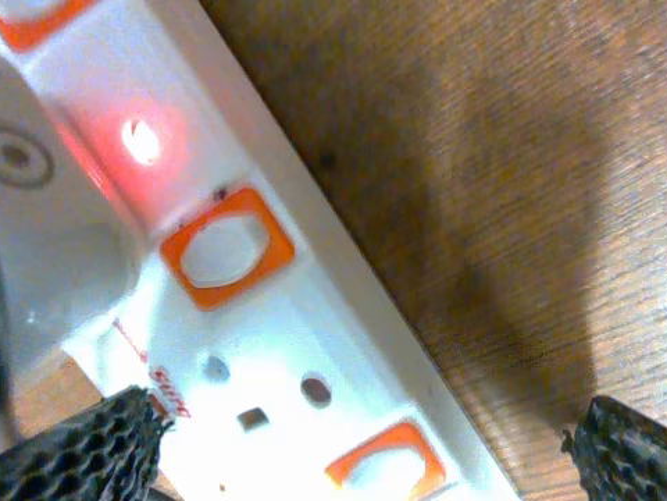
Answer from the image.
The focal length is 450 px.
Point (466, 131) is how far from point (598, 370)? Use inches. 2.3 in.
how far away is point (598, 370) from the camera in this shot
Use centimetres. 9.1 cm.
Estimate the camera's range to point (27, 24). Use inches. 3.1 in.
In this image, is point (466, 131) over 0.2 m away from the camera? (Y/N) N.
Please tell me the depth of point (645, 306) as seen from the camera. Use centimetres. 8.3 cm.
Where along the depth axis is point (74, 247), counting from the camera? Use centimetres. 6.5 cm.
